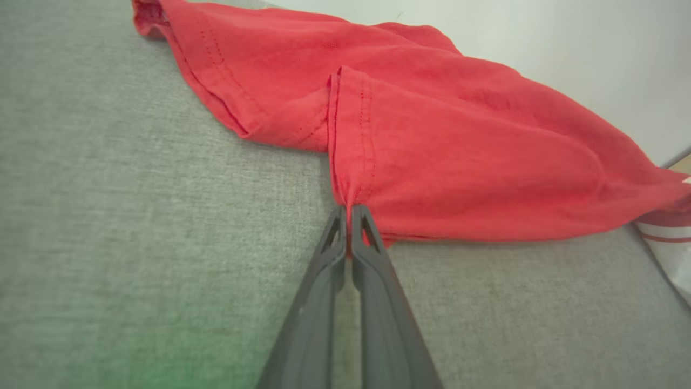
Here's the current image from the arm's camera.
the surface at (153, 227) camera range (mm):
90
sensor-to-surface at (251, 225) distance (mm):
102
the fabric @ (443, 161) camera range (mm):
142
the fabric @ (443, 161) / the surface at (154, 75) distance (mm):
160
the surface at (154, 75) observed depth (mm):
131
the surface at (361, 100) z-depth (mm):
147
